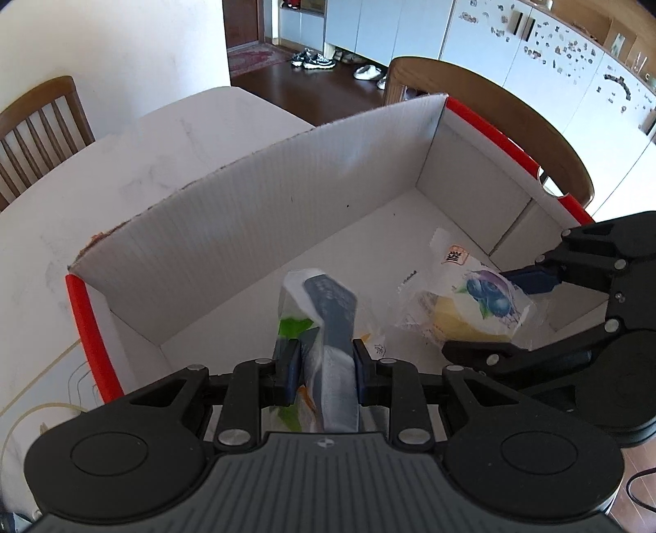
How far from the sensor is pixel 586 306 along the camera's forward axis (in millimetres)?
182

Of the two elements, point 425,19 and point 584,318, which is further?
point 425,19

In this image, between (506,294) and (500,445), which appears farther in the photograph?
(506,294)

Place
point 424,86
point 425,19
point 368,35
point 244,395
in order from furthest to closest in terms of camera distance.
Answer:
point 368,35, point 425,19, point 424,86, point 244,395

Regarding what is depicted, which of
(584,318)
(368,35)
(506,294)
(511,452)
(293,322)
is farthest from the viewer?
(368,35)

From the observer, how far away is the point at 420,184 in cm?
28.3

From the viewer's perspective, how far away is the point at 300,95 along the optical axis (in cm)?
175.3

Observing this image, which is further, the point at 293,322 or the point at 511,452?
the point at 293,322

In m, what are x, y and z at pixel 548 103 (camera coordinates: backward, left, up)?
(-1.063, -1.134, 0.866)

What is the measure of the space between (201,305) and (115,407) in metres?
0.142

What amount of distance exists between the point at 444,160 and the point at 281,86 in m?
2.011

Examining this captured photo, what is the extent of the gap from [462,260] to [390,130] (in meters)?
0.100

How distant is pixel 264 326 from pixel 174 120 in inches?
12.61

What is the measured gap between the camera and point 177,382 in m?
0.083

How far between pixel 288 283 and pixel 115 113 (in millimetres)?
1072

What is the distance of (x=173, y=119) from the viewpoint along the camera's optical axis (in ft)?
1.129

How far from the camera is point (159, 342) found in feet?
0.635

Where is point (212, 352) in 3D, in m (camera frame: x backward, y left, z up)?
(-0.202, 0.080, -0.056)

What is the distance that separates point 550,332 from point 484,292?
0.132m

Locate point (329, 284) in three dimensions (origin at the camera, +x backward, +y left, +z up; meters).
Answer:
(-0.147, -0.002, -0.005)

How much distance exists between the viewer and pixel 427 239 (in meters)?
0.264

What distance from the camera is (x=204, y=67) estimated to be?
0.876 m

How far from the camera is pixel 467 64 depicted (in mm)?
1282
